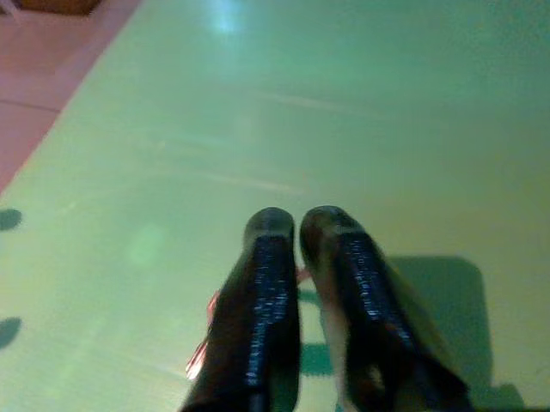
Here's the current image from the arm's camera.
**At what distance from the camera does the spot at <230, 285> appear (centimetres)?**
Close to 6.9 cm.

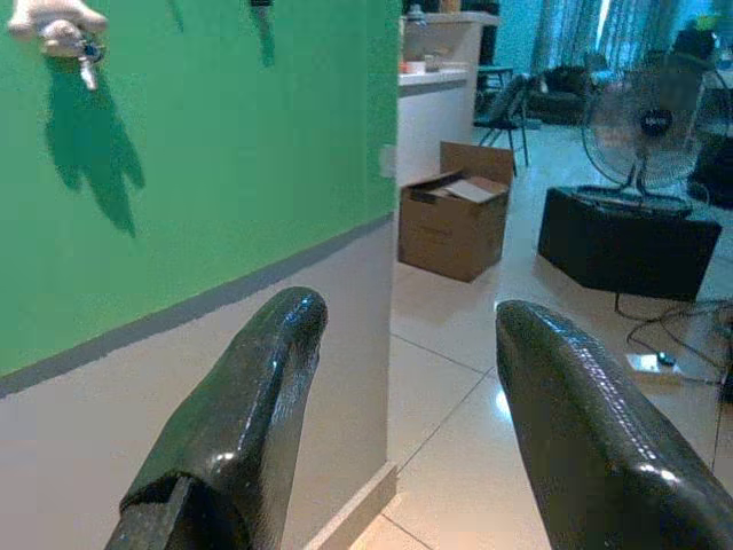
**At what distance from the camera does the spot at <593, 408> appear (centimetres)?**
Close to 6.4 cm.

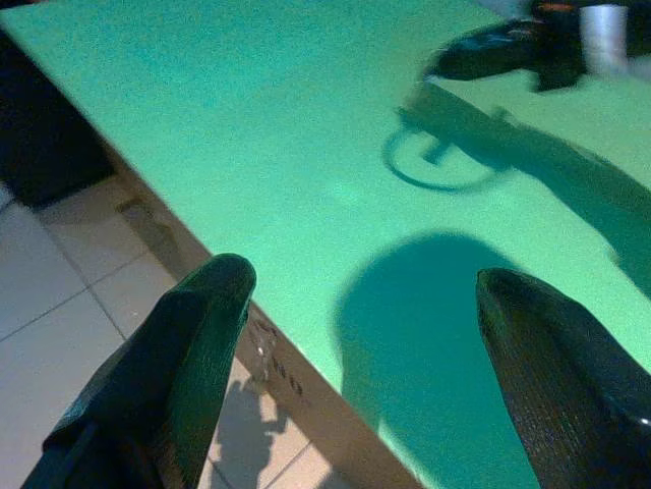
**At what distance from the camera does the spot at <396, 182> appear (centimetres)?**
Close to 28.5 cm.

